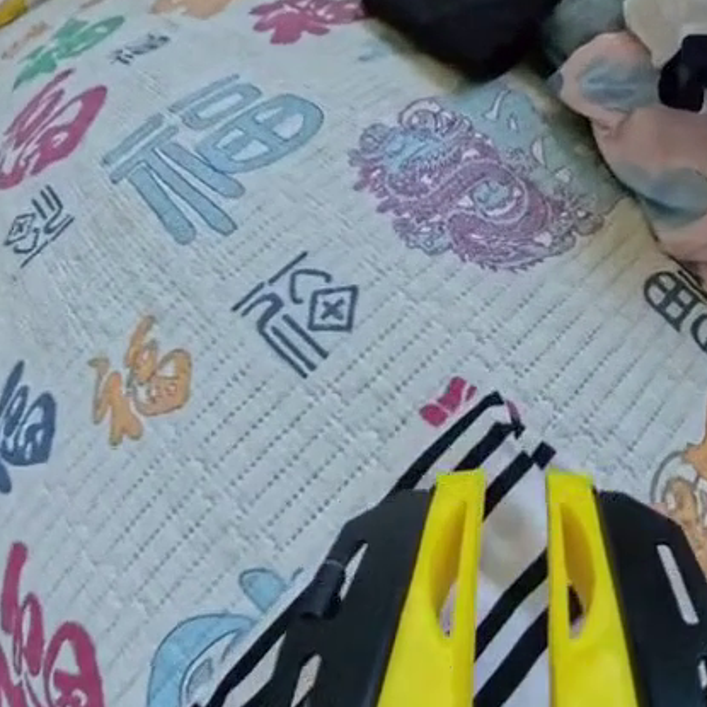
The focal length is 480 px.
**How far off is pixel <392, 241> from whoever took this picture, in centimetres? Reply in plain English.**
In this image, the depth of pixel <392, 241> is roughly 23.8 cm.

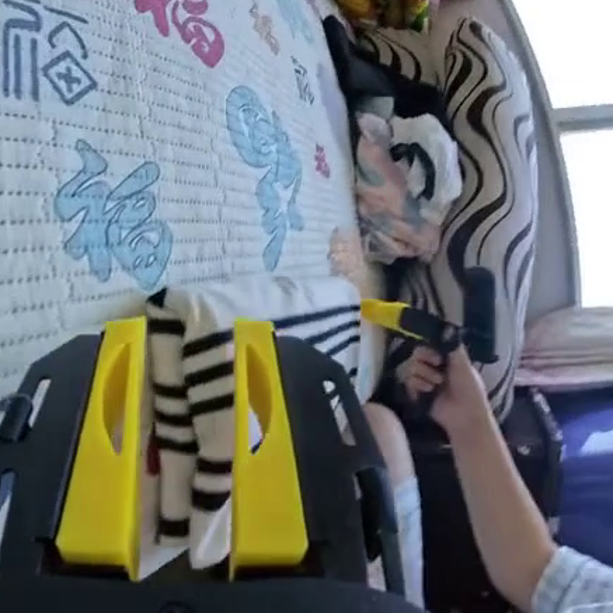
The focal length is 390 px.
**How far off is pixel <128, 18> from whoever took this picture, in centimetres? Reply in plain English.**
In this image, the depth of pixel <128, 18> is roughly 17.3 cm.

